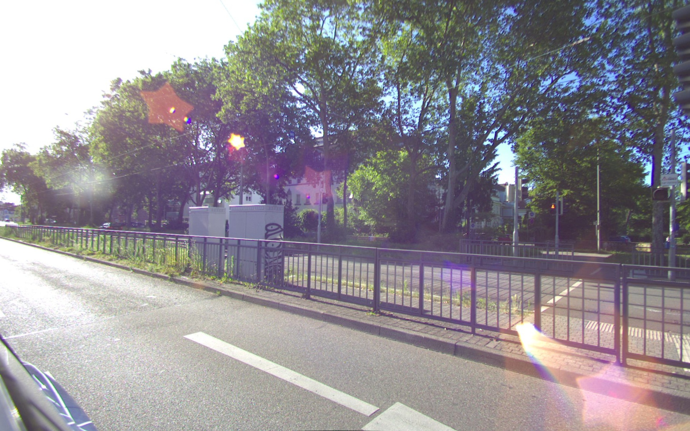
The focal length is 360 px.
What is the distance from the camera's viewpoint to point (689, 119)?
18804 mm

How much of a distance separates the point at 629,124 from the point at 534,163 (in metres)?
19.4

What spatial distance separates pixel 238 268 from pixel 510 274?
26.4ft

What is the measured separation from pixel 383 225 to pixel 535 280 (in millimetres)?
36276

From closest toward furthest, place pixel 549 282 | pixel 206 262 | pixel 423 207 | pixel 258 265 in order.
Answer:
pixel 258 265
pixel 206 262
pixel 549 282
pixel 423 207

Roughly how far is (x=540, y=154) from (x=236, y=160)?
33994 mm

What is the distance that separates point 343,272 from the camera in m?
10.5

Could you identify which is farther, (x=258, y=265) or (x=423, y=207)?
(x=423, y=207)

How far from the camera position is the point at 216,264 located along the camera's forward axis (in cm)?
917

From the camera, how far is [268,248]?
22.6 feet

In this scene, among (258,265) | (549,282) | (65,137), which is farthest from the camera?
(65,137)

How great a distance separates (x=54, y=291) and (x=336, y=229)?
837 inches

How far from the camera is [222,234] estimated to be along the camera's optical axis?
365 inches

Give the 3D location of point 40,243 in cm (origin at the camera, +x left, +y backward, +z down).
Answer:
(1638, -1960, 157)

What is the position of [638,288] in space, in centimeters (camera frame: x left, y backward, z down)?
(-705, -847, 171)

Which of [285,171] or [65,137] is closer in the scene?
[285,171]

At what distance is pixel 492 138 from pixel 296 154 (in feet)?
54.5

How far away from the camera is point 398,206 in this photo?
4261 centimetres

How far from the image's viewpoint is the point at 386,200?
4273 cm

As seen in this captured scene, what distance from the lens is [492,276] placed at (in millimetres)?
10419

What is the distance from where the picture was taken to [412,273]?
1074 centimetres

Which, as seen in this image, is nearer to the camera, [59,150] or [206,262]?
[206,262]

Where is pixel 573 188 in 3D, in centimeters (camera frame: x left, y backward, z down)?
(-2420, -3705, -262)
